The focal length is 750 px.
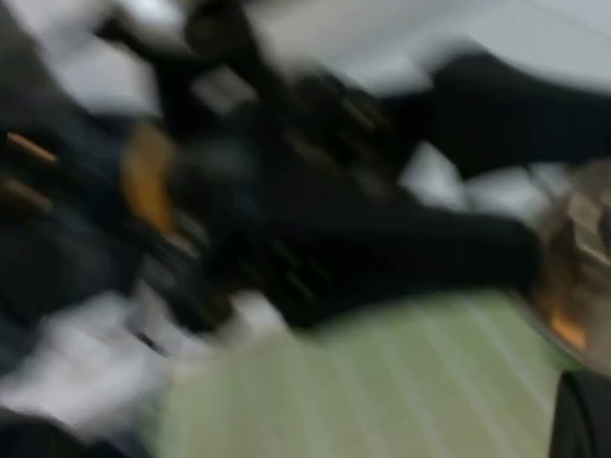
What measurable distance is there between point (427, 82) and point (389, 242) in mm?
68

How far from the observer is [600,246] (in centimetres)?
54.0

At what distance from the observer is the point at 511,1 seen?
3.620 feet

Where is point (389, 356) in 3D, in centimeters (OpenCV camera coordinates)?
(7.1, 10.8, 64.1)

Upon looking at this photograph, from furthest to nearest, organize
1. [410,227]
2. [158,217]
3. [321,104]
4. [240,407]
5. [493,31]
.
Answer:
1. [493,31]
2. [240,407]
3. [321,104]
4. [158,217]
5. [410,227]

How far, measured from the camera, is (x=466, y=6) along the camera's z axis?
3.707 ft

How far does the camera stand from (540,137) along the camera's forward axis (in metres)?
0.20

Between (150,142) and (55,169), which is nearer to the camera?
(150,142)

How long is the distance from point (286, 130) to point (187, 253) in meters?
0.06

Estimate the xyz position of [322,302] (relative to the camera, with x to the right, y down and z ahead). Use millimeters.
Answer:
(4, 19, 197)

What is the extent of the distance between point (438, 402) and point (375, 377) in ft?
0.22

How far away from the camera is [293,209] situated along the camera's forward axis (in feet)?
0.60

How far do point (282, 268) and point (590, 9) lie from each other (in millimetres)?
844

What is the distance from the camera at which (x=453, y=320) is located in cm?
64.3

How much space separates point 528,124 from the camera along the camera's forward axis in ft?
0.67

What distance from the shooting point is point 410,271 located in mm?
174

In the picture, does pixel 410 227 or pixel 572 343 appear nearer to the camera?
pixel 410 227

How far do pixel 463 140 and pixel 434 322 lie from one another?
0.45m

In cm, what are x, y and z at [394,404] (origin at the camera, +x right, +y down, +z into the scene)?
(7.0, 13.9, 59.6)

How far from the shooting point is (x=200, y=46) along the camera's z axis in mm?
238

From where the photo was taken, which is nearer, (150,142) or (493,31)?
(150,142)

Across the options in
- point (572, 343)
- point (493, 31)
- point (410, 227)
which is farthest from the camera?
point (493, 31)

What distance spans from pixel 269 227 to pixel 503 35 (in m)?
0.94
